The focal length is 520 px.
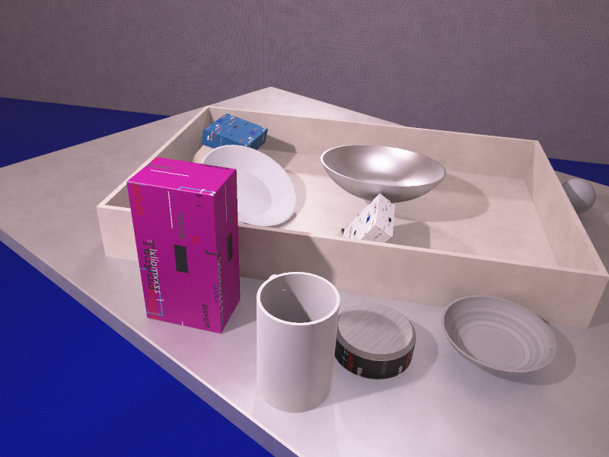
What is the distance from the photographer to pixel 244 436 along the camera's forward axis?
145.8cm

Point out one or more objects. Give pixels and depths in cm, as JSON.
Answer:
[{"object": "mug", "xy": [296, 346], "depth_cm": 44.3}, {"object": "ball", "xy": [580, 194], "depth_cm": 80.2}, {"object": "bowl", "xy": [382, 171], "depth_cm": 83.4}, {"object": "box", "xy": [187, 241], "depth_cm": 51.7}]

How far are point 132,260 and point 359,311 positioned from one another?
0.31 metres

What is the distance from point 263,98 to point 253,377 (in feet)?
2.89

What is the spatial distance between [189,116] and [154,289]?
66.1 centimetres

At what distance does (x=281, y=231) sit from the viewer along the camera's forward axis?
0.62m

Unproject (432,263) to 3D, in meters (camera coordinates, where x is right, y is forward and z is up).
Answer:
(0.147, 0.598, -0.040)

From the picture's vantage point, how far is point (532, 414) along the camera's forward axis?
0.50 meters

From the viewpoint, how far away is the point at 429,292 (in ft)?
2.03

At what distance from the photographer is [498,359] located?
0.55 meters

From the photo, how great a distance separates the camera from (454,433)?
1.560ft

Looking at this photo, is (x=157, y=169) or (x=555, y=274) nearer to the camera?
(x=157, y=169)

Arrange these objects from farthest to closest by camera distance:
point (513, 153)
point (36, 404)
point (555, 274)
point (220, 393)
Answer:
point (36, 404), point (513, 153), point (555, 274), point (220, 393)

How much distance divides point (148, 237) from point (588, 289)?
479 mm

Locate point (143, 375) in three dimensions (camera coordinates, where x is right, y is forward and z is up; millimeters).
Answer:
(-503, 1628, -460)

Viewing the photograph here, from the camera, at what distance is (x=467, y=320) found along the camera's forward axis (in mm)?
595

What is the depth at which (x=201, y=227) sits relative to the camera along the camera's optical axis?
503mm

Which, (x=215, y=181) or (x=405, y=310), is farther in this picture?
(x=405, y=310)
